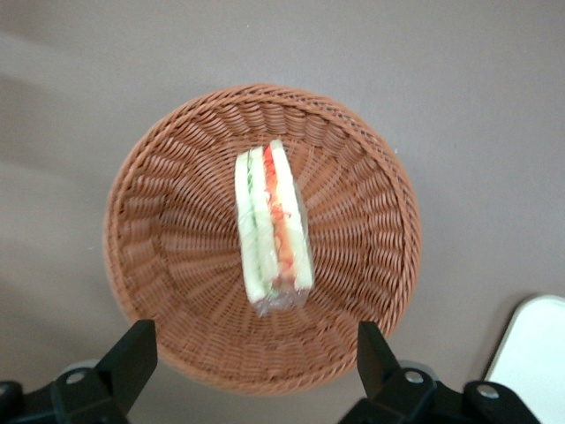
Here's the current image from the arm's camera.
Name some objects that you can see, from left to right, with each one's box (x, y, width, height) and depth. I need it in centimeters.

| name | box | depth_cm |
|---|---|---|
| brown wicker basket | [105, 84, 315, 311] | 35.9 |
| wrapped sandwich | [235, 140, 78, 176] | 25.0 |
| white plastic object | [486, 295, 79, 129] | 38.7 |

